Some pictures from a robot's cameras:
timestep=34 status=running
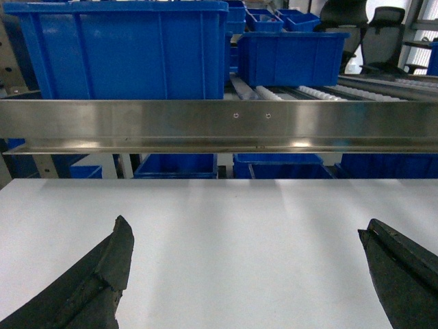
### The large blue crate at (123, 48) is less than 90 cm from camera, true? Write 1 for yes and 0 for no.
1

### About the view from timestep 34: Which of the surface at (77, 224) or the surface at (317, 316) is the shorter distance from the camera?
the surface at (317, 316)

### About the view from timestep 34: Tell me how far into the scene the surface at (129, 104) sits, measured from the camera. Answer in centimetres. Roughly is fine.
approx. 48 cm

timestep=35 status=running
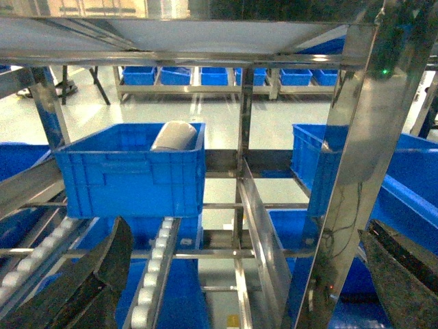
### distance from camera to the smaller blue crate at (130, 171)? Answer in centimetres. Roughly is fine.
approx. 60 cm

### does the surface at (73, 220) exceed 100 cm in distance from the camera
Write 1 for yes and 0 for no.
0

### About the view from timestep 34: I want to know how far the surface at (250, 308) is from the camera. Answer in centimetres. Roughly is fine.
approx. 34 cm

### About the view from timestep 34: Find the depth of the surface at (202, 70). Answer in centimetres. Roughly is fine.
approx. 47 cm

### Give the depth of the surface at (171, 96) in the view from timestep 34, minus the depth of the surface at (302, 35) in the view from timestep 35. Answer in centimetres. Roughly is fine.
23 cm

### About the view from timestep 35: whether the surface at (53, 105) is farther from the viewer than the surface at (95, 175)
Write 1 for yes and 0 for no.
1

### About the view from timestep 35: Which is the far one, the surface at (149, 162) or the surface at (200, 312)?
the surface at (200, 312)

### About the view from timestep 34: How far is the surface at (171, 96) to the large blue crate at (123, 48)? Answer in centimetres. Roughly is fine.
approx. 11 cm

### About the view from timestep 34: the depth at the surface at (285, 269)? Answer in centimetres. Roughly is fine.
approx. 40 cm

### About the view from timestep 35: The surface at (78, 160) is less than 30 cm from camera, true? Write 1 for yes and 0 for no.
0

